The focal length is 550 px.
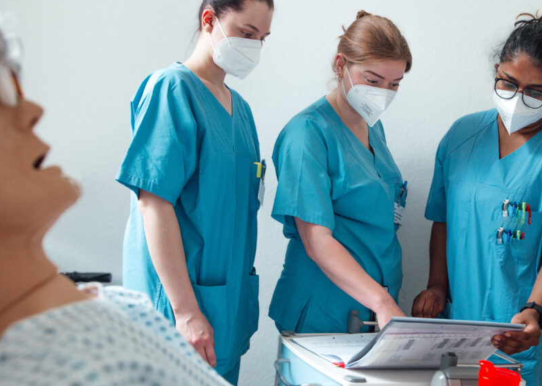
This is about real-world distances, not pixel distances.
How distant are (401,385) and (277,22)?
1.25 metres

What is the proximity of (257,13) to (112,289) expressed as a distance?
81 cm

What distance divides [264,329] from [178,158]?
93 cm

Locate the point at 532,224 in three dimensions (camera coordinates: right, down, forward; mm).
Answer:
(676, 80, 1405)

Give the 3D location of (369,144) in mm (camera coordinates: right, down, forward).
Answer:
(284, -139, 1576)

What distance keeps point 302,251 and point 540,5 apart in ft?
3.54

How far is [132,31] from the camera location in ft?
5.97

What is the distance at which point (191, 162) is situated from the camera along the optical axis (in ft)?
3.95

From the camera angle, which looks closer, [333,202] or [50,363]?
[50,363]

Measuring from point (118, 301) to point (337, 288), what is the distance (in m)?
0.79

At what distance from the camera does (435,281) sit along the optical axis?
1.63 meters

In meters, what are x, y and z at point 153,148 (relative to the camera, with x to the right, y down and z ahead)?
(-0.25, -0.09, 1.16)

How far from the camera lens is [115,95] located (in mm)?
1826

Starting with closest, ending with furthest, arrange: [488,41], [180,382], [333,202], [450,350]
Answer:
[180,382] < [450,350] < [333,202] < [488,41]

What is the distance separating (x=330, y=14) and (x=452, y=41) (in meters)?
0.41

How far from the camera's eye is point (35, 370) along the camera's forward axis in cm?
46

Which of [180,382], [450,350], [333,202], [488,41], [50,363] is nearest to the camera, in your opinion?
[50,363]

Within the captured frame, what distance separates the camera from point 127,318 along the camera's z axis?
0.60 meters

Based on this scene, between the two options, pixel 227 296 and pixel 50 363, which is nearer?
pixel 50 363

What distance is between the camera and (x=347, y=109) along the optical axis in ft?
4.99

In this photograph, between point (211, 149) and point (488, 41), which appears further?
point (488, 41)

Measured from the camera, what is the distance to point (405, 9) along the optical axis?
1.76 m

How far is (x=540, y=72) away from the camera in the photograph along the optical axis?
1393 mm
